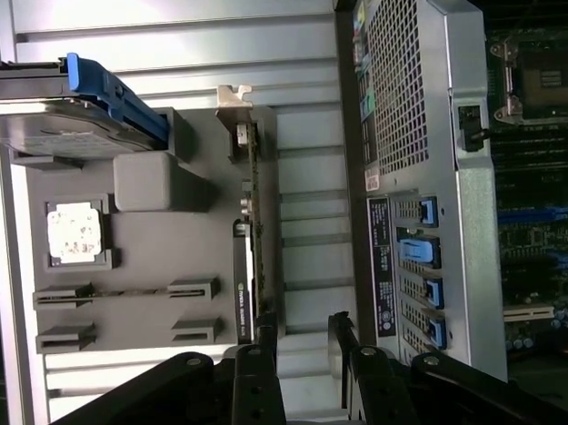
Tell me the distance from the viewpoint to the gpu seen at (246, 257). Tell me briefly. About 0.240m.
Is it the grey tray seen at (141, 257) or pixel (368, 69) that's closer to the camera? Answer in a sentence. Pretty sure it's pixel (368, 69).
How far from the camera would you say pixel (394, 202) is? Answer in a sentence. I'd say 0.295m.
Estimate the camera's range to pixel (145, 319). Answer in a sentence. I'd say 0.314m.
